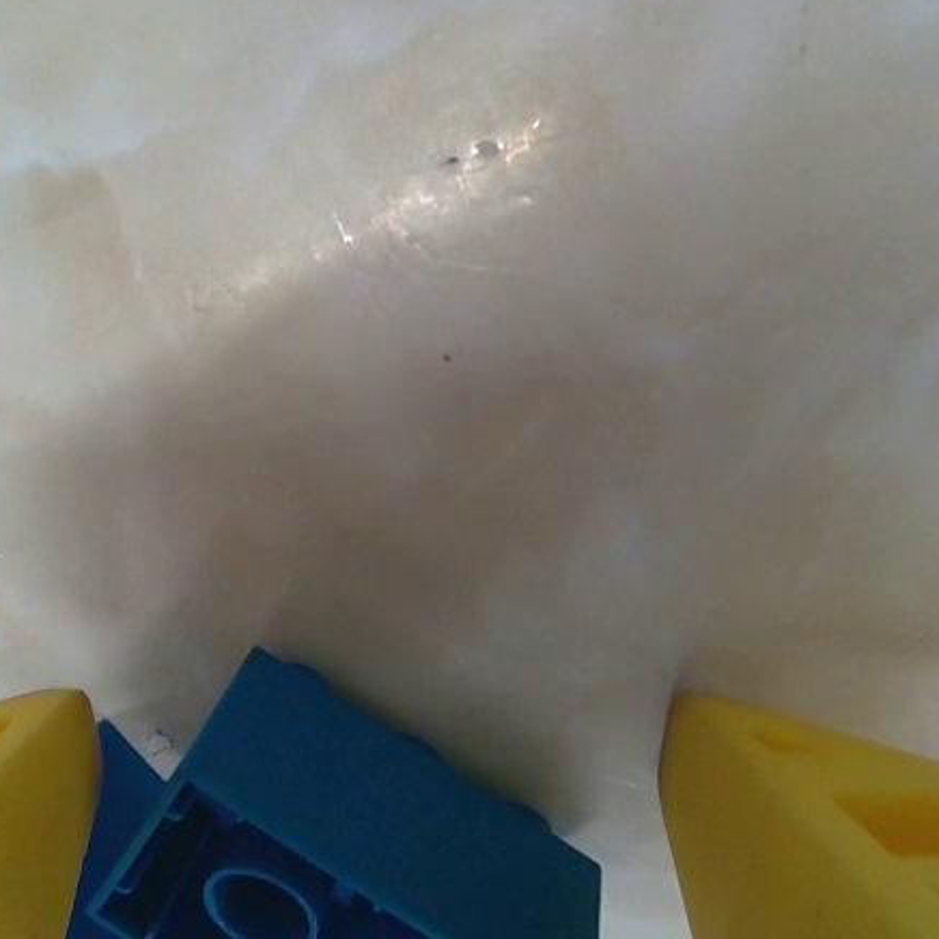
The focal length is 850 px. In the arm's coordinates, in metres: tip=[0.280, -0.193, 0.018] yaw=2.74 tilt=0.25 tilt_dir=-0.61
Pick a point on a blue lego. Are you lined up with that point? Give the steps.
Blue lego: pixel (306, 821)
Spot straight below the gripper: (378, 738)
Gap right in the image ≈ -0.005 m
Gap up in the image ≈ -0.002 m
Image right, in the arm's axes = (cos(yaw), sin(yaw)) = (cos(2.74), sin(2.74)) = (-0.920, 0.391)
Image up, in the arm's axes = (-sin(yaw), cos(yaw)) = (-0.391, -0.920)
Move = gap right * image right + gap up * image up = -0.005 * (-0.920, 0.391) + (-0.002) * (-0.391, -0.920) = (0.005, 0.000) m
New position = tip + move = (0.280, -0.193) + (0.005, 0.000) = (0.285, -0.193) m
Length of the move = sqrt(0.005^2 + 0.000^2) = 0.005 m
Lined up (within 0.02 m)? 0.005 < 0.02, so yes
